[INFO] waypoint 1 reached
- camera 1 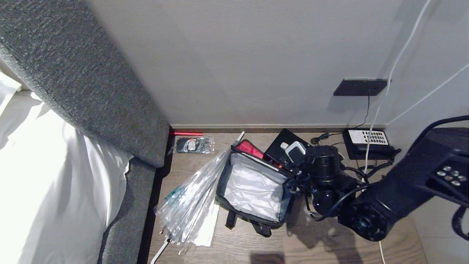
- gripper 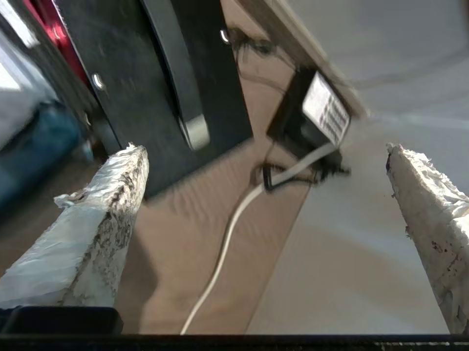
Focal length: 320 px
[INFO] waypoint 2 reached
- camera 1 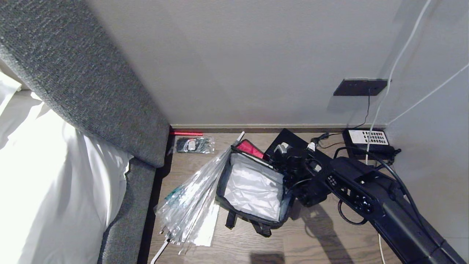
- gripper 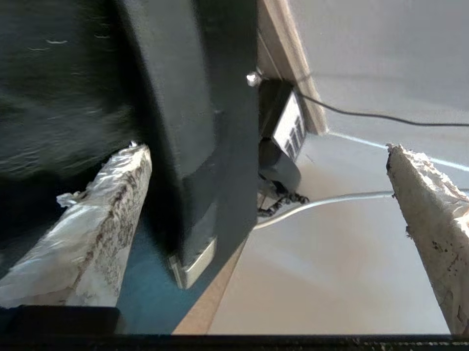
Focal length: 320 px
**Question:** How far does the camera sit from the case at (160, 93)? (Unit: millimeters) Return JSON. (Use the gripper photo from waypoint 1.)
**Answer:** {"result_mm": 332}

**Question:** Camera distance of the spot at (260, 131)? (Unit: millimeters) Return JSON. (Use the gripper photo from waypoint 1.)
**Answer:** {"result_mm": 635}

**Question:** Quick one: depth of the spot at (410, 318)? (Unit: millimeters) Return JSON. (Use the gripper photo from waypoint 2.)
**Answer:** {"result_mm": 511}

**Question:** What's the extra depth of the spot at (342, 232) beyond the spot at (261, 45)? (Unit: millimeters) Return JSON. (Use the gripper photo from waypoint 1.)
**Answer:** {"result_mm": 99}

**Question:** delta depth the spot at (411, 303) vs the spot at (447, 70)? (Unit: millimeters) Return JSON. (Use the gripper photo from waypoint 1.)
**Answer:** {"result_mm": 81}

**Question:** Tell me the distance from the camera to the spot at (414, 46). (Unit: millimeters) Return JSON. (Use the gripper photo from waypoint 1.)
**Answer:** {"result_mm": 442}

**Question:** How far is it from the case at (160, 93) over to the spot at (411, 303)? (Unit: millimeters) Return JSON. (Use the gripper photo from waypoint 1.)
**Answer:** {"result_mm": 540}

